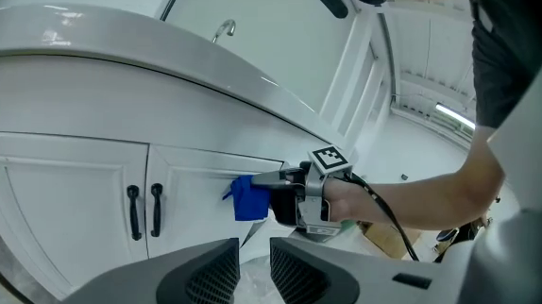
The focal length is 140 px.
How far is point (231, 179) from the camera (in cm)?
29.5
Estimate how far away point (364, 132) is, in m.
2.47
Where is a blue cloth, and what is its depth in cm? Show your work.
Location: (250, 202)
Edges: (246, 176), (246, 220)
Size in pixels = 220 - 176 = 44 px
Physical size ~ 8.9 cm
Depth = focal length * physical size / size in pixels = 140 * 8.9 / 44 = 28.3 cm
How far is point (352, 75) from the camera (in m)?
1.26
